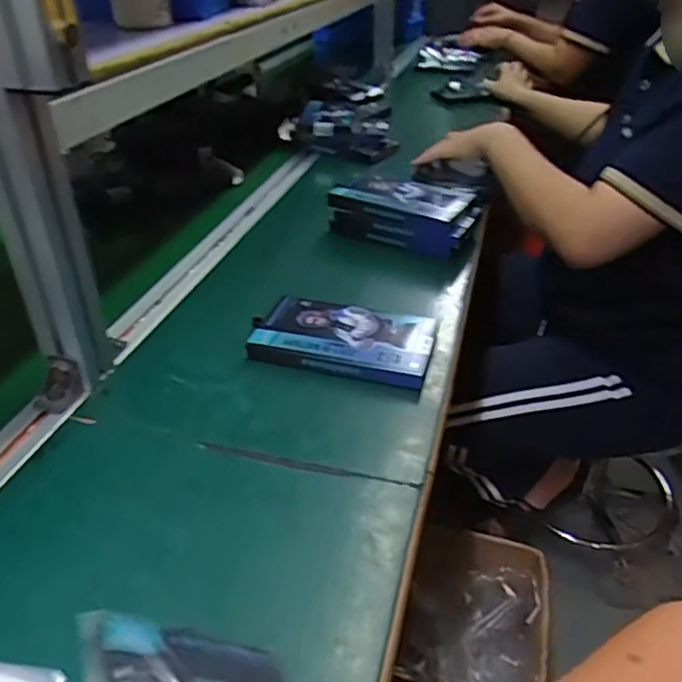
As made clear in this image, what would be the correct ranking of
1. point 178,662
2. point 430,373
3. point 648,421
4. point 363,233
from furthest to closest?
point 648,421
point 363,233
point 430,373
point 178,662

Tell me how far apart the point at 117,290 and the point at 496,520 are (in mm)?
795

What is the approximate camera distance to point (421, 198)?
771mm

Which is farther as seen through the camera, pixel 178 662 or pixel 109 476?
pixel 109 476

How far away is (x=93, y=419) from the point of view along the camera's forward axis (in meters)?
0.51

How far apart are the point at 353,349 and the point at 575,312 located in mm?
541

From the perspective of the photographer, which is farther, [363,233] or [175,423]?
[363,233]

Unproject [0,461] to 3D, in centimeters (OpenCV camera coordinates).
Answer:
(-26.3, 9.3, 48.1)

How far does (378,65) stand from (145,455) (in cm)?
136.6

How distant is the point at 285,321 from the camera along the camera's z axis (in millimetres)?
602

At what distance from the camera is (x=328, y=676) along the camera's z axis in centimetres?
33.8

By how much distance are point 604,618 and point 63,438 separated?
3.465ft

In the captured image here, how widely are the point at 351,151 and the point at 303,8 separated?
0.772ft

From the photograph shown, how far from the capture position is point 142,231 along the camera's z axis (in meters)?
0.91

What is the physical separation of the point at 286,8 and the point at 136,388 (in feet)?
2.13

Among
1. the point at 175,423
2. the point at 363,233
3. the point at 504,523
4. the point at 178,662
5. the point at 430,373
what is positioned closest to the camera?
the point at 178,662

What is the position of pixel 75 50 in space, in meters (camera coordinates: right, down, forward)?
(-0.171, -0.187, 0.401)

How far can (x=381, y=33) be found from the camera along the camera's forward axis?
148.5 cm

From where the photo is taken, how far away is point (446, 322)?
2.098 ft

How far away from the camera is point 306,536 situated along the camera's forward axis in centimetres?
41.6

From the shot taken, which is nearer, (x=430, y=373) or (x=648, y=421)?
(x=430, y=373)

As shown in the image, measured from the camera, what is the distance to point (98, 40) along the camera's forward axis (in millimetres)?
731

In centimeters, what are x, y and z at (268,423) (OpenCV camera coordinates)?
(-5.9, 6.8, 51.2)
